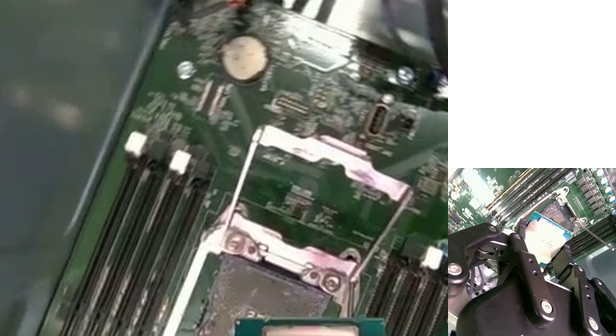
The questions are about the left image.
camera-to-pixel column 359, row 88 distance: 0.23m.
pixel column 323, row 230 observed depth: 0.23m.
real distance pixel column 309, row 233 to pixel column 190, row 164: 0.06m.
